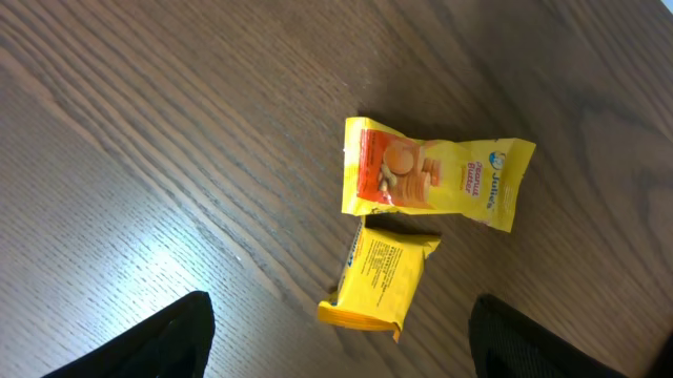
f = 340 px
gripper lateral delta to the yellow packet at pixel (410, 176) = right: 4.7 cm
fingers to the yellow packet at pixel (410, 176) forward along the tool axis = 13.0 cm
